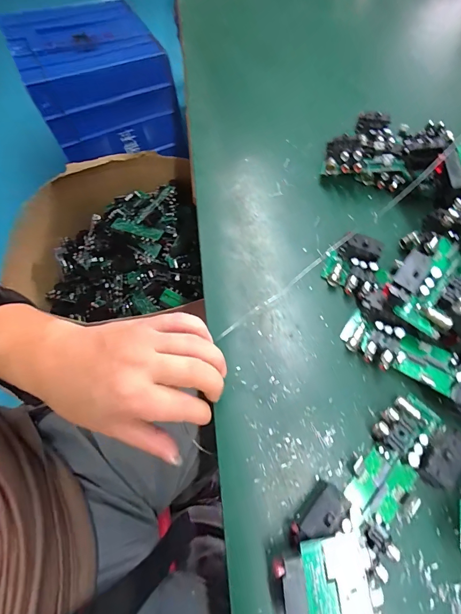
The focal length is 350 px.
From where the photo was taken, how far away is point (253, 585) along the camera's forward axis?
27.1 cm

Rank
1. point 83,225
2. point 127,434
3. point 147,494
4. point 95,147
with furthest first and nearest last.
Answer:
1. point 83,225
2. point 95,147
3. point 147,494
4. point 127,434

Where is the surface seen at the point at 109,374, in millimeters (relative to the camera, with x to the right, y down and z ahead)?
(-79, 41, 264)

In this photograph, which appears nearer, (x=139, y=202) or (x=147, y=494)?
(x=147, y=494)

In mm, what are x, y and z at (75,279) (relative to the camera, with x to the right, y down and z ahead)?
(-436, -97, 1077)

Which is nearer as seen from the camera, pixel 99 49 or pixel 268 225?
pixel 268 225

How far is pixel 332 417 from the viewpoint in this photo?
0.991 ft

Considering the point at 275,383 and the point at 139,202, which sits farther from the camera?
the point at 139,202

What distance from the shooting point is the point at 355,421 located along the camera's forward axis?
0.978 ft

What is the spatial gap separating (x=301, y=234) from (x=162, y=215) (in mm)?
732

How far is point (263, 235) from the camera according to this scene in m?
0.37

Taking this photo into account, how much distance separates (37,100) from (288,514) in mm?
1126

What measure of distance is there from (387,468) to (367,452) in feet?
0.06

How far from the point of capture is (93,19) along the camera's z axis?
994 mm

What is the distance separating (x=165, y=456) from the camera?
298 mm

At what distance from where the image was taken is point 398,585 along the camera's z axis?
260mm

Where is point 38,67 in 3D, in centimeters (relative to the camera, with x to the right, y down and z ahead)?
(-52.2, -67.0, 93.6)

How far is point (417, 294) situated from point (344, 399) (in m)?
0.11

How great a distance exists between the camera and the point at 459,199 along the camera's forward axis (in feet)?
0.90

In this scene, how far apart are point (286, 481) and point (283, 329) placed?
0.12m

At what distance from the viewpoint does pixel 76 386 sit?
0.28 metres

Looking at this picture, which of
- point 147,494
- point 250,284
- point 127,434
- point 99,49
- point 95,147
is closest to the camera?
point 127,434

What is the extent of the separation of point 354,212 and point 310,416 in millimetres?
226
